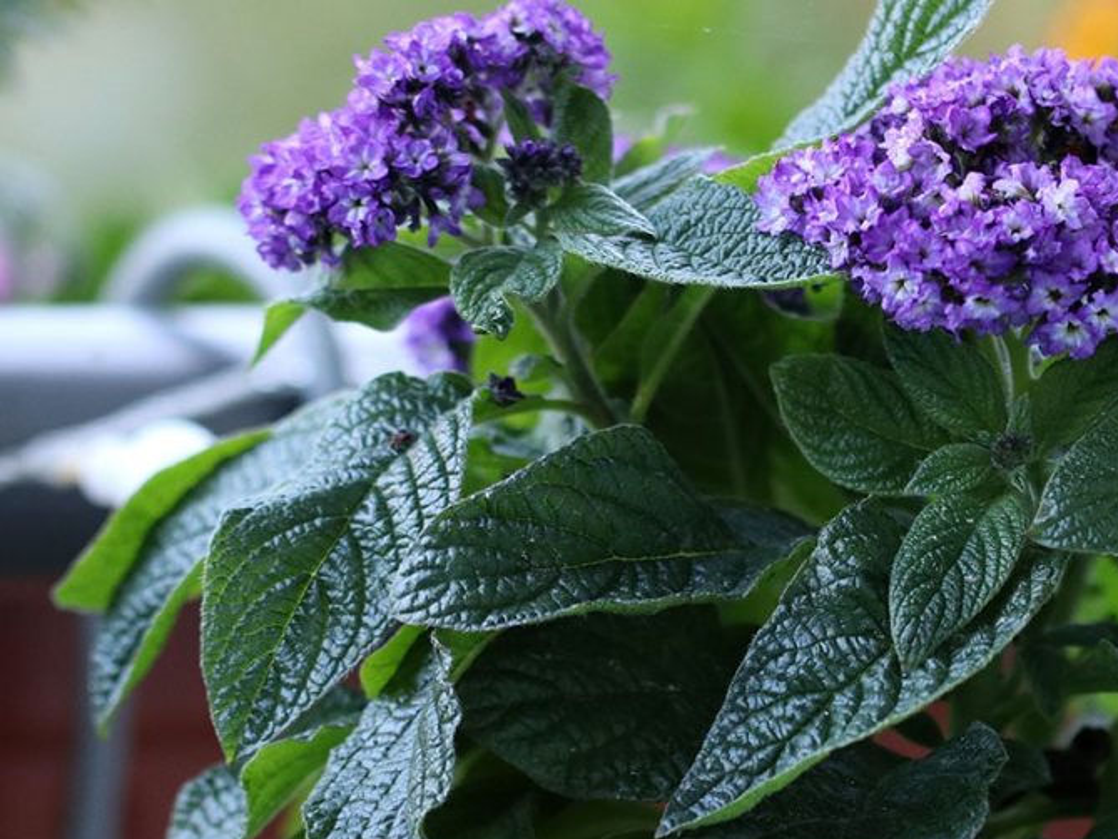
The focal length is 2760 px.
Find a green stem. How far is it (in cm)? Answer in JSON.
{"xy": [670, 346], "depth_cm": 45.3}
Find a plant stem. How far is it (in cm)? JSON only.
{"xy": [574, 358], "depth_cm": 45.6}
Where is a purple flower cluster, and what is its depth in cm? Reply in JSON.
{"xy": [1060, 218], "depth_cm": 39.4}
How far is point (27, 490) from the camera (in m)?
0.628
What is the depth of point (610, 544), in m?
0.419
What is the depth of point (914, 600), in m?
0.392
